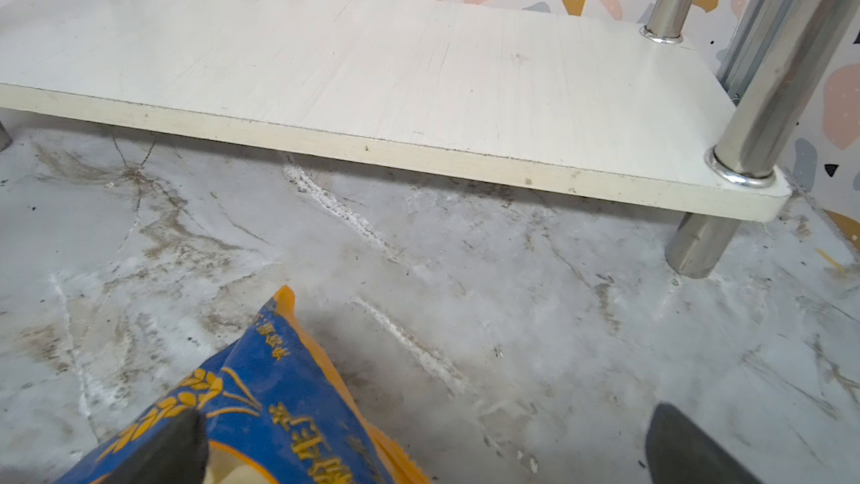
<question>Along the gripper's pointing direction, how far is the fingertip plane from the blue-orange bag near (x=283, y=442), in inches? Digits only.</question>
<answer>0.8</answer>
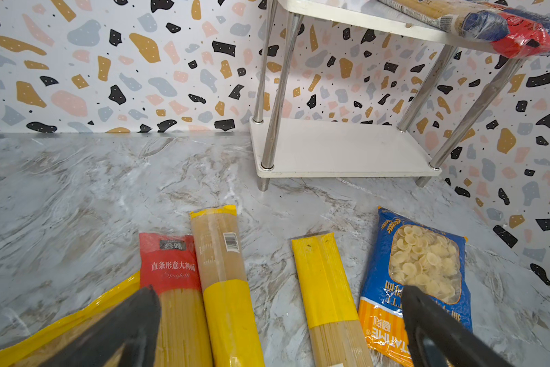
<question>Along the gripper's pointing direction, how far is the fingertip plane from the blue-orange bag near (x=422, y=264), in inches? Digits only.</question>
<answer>9.6</answer>
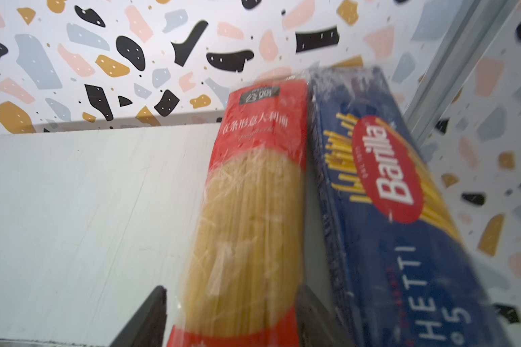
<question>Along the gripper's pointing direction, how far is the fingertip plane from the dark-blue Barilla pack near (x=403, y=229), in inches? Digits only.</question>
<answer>1.1</answer>
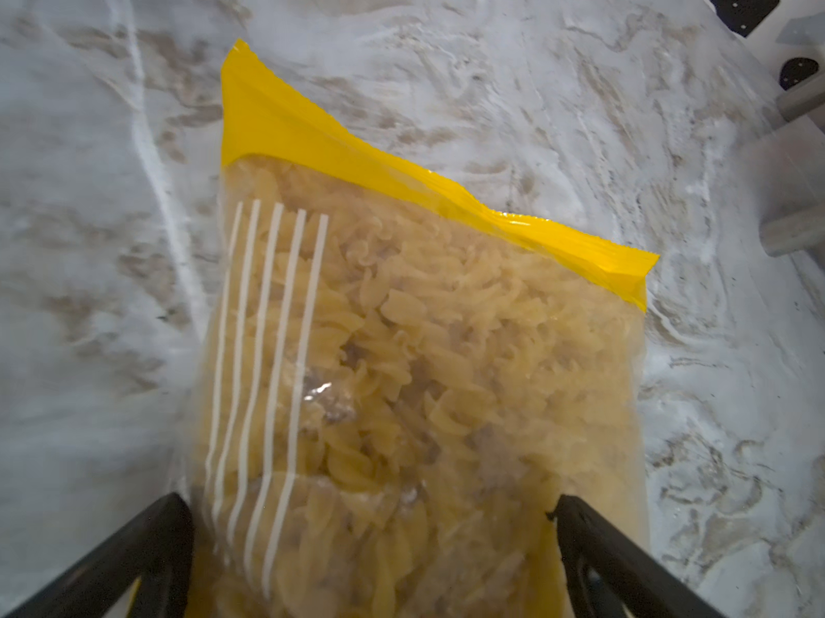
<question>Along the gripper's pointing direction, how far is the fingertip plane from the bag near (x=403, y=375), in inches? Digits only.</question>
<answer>1.2</answer>
